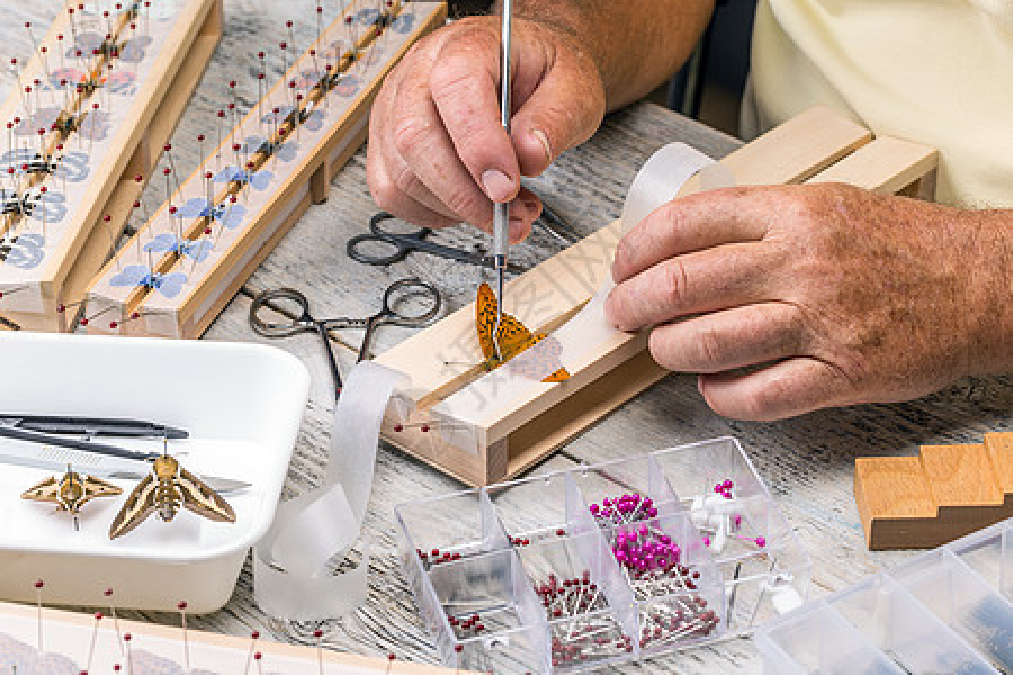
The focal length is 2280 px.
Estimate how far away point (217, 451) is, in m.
0.964
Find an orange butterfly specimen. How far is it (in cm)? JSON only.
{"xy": [514, 340], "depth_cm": 100.2}
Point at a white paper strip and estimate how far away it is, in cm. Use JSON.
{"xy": [327, 514], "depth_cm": 92.3}
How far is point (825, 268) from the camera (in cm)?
98.1
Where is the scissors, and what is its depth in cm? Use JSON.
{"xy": [370, 325], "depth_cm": 104.4}
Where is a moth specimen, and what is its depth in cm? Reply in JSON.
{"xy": [169, 498], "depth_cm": 89.8}
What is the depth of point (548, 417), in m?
0.998
